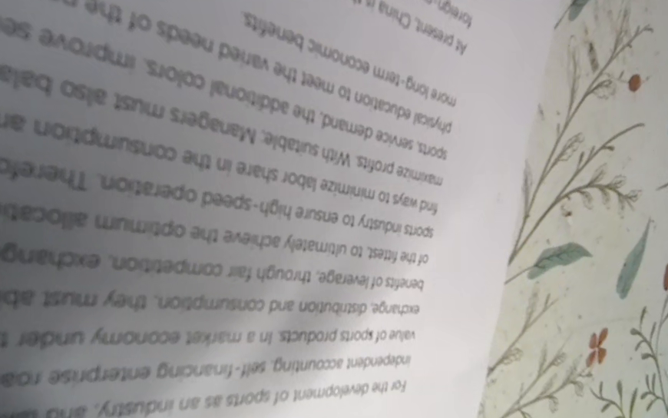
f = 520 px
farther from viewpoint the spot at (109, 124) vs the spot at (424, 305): the spot at (424, 305)
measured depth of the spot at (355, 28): 11 cm
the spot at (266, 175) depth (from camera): 11 cm
